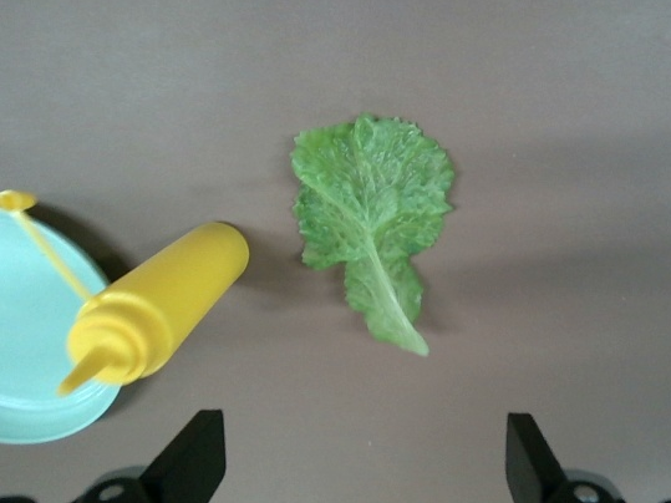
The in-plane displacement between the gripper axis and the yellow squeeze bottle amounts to 114 millimetres to the left and 17 millimetres up.
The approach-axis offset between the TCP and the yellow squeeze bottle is 62 millimetres.
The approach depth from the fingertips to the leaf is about 182 millimetres.
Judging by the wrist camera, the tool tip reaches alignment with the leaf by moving up.
